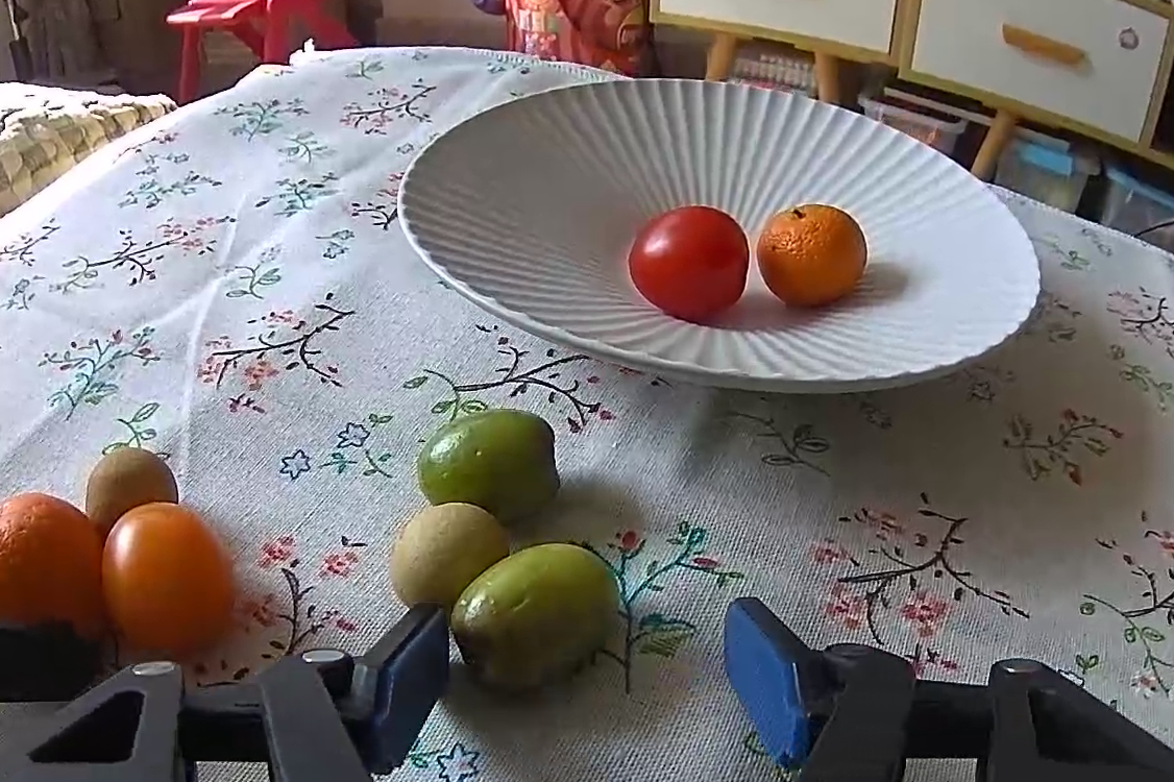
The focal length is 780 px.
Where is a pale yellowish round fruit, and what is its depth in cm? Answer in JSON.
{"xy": [449, 550], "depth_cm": 15.5}
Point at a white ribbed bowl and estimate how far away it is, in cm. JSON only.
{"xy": [548, 190], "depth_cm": 26.8}
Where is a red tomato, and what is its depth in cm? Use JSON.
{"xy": [689, 263], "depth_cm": 22.0}
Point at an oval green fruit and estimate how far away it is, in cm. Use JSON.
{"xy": [533, 612], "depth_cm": 14.1}
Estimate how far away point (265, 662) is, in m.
0.155
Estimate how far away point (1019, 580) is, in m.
0.169
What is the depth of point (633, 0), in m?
1.098
